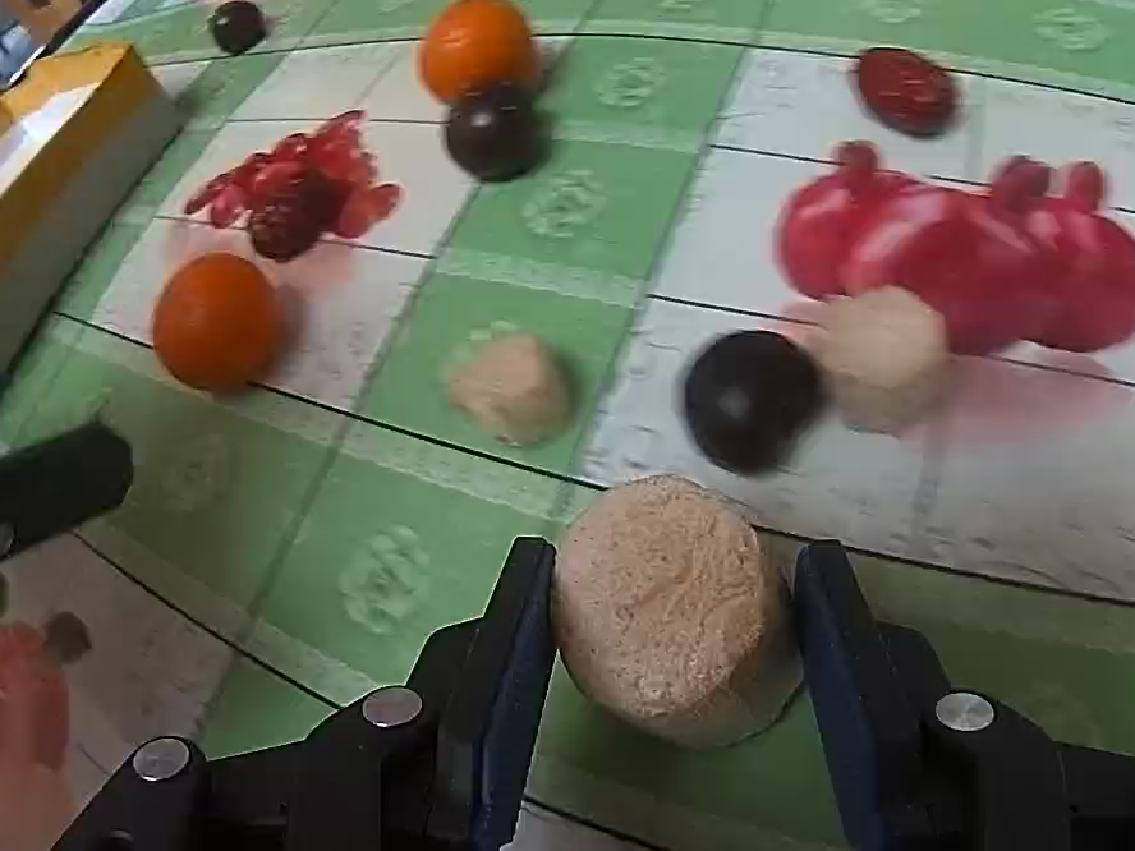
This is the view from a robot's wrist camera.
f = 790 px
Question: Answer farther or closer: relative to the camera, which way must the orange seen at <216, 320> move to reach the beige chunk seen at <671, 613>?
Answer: closer

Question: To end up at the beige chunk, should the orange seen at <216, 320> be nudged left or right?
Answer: right

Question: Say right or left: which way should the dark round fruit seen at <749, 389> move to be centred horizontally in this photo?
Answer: left

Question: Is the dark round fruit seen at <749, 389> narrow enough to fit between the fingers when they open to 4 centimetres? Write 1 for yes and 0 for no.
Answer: 1

